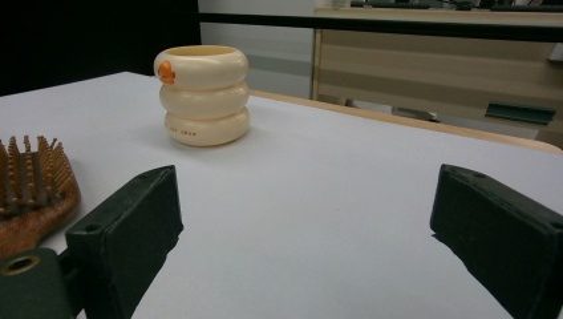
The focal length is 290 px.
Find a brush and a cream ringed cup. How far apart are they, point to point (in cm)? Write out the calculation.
Brush: pixel (32, 193), depth: about 21.0 cm
Cream ringed cup: pixel (202, 93), depth: about 30.1 cm
Offset in the image plane: about 13.7 cm
Depth offset = 30.1 - 21.0 = 9.1 cm
Straight-line distance = sqrt(offset in the image plane^2 + depth offset^2) = sqrt(13.7^2 + 9.1^2) = 16.4 cm
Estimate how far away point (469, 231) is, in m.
0.08
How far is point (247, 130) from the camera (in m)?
0.38
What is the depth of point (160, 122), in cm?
39.4
